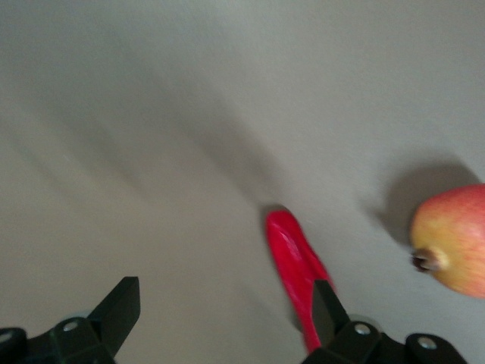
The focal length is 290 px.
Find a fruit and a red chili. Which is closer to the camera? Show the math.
Fruit: pixel (449, 221), depth ≈ 19.3 cm
Red chili: pixel (298, 265), depth ≈ 24.8 cm
Depths: 19.3 < 24.8
Closer to the camera: fruit
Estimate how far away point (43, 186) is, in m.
0.280
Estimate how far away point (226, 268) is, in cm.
27.6
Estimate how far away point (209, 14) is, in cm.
22.6
